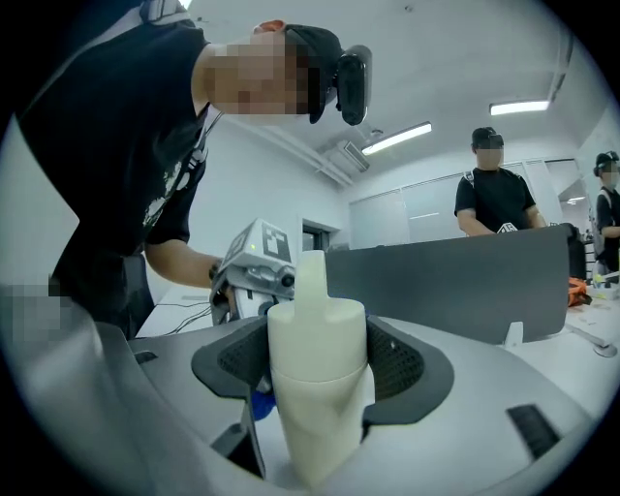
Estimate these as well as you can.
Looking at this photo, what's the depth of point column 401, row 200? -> 212.8 centimetres
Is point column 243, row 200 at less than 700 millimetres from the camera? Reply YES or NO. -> NO
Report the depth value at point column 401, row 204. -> 212.9 centimetres
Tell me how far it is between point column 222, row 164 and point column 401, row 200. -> 262.9 centimetres
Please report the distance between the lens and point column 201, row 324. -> 111.7 centimetres
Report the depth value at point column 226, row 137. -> 149.3 centimetres
